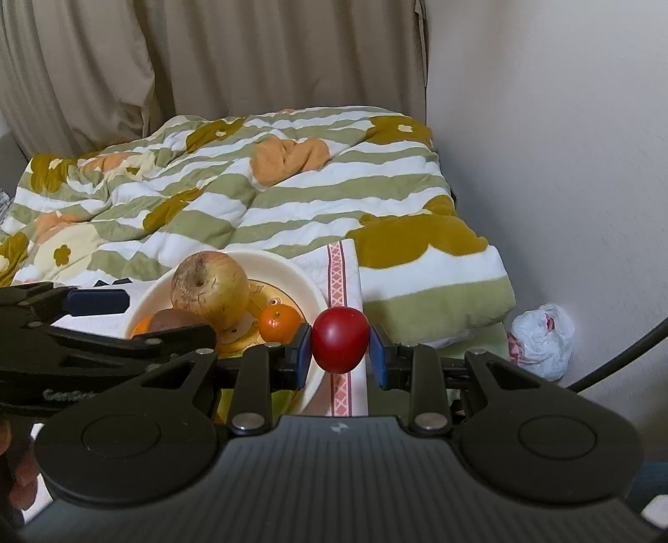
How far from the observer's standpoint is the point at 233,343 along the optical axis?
0.266 m

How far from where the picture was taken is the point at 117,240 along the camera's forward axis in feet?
2.208

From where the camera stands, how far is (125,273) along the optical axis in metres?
0.537

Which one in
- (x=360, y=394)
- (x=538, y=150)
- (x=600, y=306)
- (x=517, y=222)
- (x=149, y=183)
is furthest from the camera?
(x=149, y=183)

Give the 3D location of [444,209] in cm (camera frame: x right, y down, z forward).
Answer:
(20.4, -9.5, 57.3)

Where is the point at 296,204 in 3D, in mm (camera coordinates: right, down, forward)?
(-98, -127, 721)

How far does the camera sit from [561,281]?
0.519 m

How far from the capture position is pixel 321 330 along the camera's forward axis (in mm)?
135

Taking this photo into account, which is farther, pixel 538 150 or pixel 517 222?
pixel 517 222

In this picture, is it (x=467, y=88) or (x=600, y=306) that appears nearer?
(x=600, y=306)

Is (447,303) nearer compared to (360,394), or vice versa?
(360,394)

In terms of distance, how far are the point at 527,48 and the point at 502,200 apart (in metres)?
0.399

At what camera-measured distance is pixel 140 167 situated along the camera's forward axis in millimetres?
917

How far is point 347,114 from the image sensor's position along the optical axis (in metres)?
1.036

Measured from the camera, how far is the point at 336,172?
30.80 inches

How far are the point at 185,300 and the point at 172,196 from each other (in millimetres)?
655

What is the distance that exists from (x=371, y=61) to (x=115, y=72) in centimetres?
110.6

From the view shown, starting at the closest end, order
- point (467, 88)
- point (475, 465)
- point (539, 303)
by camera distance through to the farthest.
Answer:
point (475, 465) → point (539, 303) → point (467, 88)

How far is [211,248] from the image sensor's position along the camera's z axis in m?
0.623

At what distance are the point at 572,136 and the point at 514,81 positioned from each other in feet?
0.712

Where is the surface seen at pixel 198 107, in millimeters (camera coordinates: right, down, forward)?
(-631, -683, 1188)

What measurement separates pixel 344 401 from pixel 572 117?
581 millimetres

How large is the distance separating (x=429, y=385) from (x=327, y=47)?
1.335m
